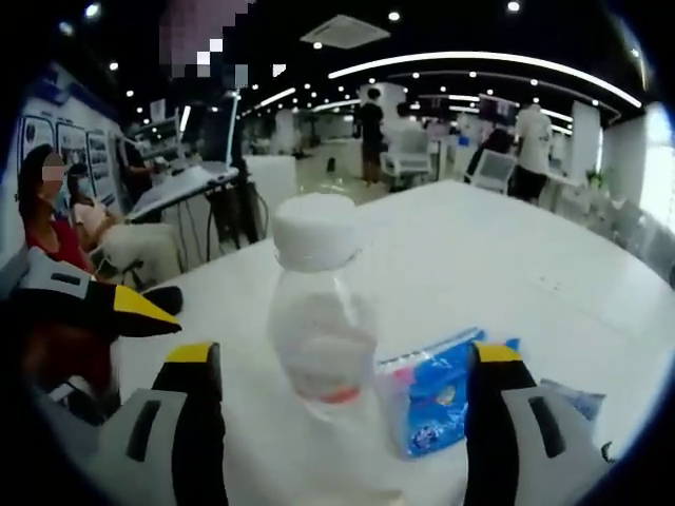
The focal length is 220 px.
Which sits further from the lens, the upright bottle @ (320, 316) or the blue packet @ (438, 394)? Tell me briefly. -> The blue packet.
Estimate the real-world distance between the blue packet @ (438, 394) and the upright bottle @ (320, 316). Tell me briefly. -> Straight line: 13.1 cm.
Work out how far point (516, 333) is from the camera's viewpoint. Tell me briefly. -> Roughly 19.9 cm.
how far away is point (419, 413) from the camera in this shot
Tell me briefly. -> Maybe 12.8 cm.
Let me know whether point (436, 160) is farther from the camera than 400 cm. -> No.
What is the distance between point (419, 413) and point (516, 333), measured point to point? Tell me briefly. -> My estimate is 17.2 cm.
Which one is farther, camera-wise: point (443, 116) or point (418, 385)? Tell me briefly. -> Point (443, 116), I'd say.
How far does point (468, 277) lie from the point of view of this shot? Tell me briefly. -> Roughly 30.5 cm.
